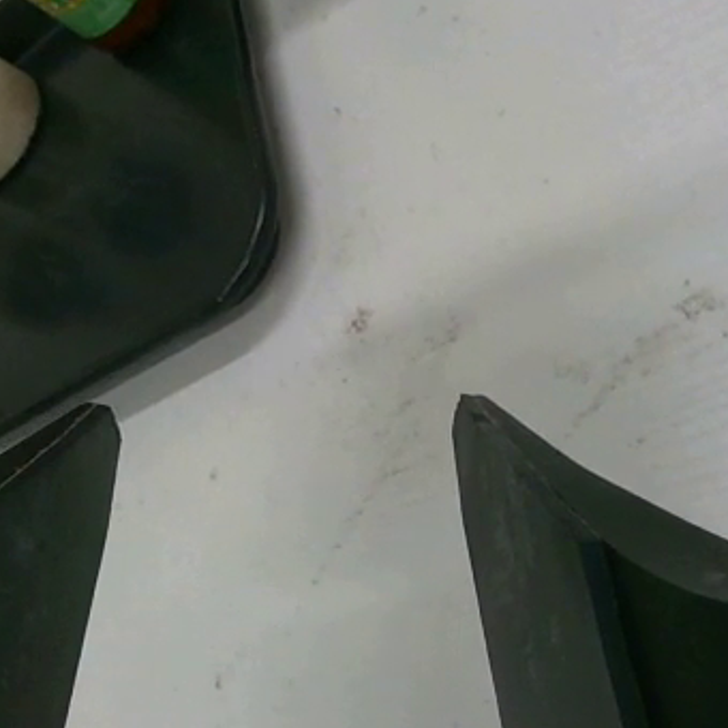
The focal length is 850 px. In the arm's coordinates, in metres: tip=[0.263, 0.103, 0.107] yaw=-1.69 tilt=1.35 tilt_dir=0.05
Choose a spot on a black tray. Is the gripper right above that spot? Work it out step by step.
Black tray: pixel (159, 129)
Going straight down, the gripper lands at: (509, 499)
Gap right in the image ≈ -0.134 m
Gap up in the image ≈ 0.170 m
Image right, in the arm's axes = (cos(yaw), sin(yaw)) = (cos(-1.69), sin(-1.69)) = (-0.119, -0.993)
Image up, in the arm's axes = (-sin(yaw), cos(yaw)) = (0.993, -0.119)
Move = gap right * image right + gap up * image up = -0.134 * (-0.119, -0.993) + 0.170 * (0.993, -0.119) = (0.185, 0.113) m
Target = tip + move = (0.263, 0.103) + (0.185, 0.113) = (0.448, 0.216) m
Length of the move = sqrt(0.185^2 + 0.113^2) = 0.217 m
Lined up (within 0.02 m)? 0.217 >= 0.02, so no
